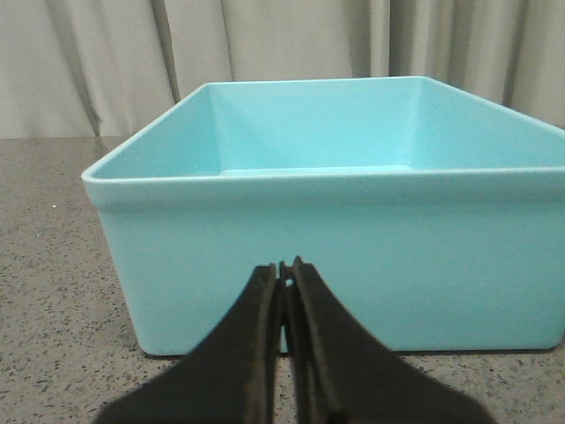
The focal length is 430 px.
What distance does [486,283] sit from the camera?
0.20 meters

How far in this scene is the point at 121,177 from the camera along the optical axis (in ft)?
0.74

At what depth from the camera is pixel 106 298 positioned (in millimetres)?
281

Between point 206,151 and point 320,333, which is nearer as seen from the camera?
point 320,333

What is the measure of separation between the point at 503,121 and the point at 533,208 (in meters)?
0.12

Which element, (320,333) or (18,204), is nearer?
(320,333)

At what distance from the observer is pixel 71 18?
2.080 ft

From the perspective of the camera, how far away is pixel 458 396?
61mm

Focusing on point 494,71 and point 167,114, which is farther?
point 494,71

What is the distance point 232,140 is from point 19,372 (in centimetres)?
31.8

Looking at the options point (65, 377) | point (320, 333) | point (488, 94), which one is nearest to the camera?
point (320, 333)

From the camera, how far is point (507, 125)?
28.2 centimetres

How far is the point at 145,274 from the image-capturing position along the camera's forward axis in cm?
20.4

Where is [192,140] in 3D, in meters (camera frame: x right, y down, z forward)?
(-0.080, -0.047, 0.385)

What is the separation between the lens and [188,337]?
0.22m

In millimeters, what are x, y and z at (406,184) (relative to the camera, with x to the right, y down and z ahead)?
(51, -3, 179)

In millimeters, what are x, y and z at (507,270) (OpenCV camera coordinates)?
(101, 35, 198)

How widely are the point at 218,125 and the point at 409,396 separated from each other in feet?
1.46

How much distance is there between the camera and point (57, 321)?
26.0 cm

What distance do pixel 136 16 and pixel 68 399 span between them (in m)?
0.55

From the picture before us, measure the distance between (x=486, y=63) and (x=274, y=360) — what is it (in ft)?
2.18

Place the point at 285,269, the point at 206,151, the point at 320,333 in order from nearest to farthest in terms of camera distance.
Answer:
the point at 320,333 → the point at 285,269 → the point at 206,151

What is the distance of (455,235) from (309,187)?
0.07 meters
